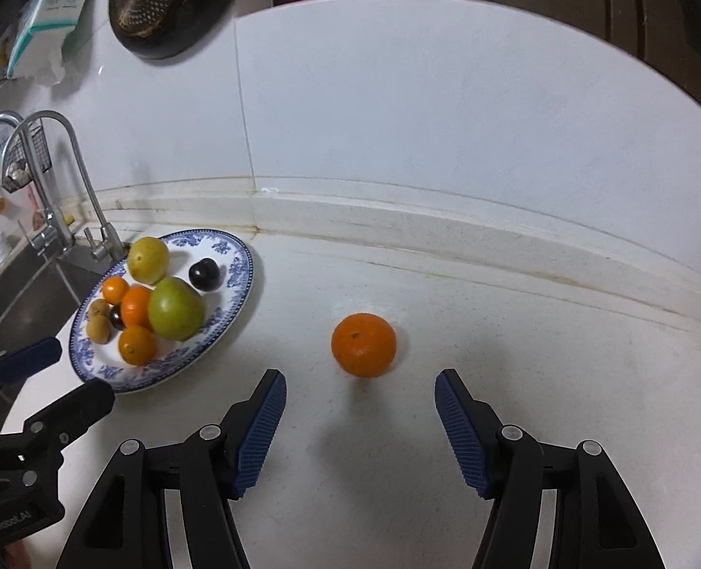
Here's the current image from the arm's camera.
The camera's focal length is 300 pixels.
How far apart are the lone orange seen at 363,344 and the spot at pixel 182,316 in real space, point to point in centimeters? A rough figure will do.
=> 13 cm
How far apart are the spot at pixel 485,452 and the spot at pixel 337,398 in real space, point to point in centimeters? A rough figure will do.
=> 12 cm
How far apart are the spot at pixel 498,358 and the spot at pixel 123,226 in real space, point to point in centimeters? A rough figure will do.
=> 56 cm
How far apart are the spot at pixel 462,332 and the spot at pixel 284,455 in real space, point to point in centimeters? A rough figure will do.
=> 15 cm
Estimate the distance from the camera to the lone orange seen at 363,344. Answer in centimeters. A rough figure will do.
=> 17 cm
